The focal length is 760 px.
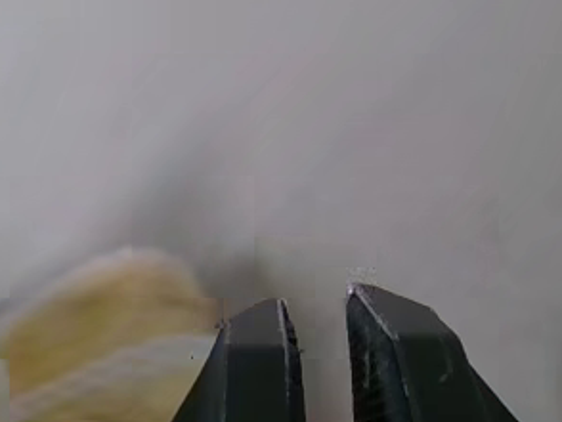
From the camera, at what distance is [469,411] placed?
0.069 metres

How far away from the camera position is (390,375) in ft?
0.243

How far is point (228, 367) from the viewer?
7.6cm

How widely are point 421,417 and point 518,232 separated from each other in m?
0.092

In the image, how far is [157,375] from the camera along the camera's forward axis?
0.498 feet

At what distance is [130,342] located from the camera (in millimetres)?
162

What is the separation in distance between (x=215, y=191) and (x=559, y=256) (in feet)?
0.342

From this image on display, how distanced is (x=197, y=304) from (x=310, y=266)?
0.028 meters

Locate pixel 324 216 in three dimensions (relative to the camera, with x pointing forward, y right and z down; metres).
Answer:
(0.186, 0.011, 0.002)

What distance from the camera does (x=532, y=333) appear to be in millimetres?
136

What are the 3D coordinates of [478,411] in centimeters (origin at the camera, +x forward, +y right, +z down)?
(6.9, 1.8, 1.9)

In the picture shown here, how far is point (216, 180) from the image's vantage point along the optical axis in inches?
8.73

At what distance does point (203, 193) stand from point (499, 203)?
3.62 inches

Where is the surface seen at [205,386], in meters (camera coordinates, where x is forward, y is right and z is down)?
(0.075, -0.007, 0.018)

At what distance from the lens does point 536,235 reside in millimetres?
149

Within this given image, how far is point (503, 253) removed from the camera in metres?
0.150
